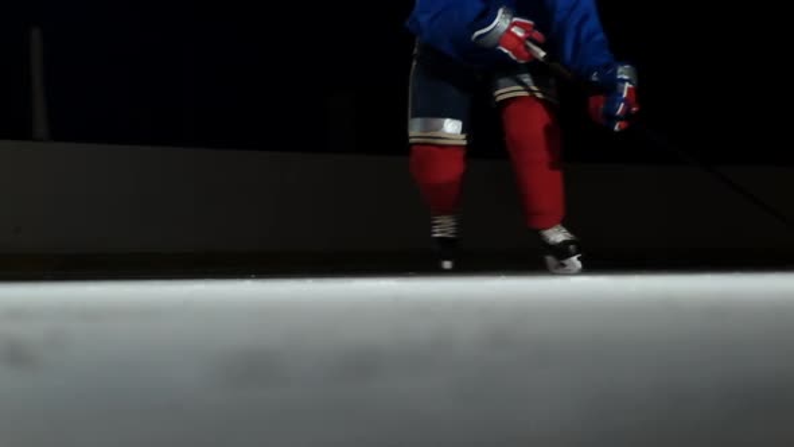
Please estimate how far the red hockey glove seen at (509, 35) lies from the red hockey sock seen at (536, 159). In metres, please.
0.46

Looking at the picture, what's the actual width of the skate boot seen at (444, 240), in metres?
0.09

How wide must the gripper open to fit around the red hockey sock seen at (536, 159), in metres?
0.17

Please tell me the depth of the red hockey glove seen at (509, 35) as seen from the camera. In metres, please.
4.10

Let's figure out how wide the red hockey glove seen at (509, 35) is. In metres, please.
0.14

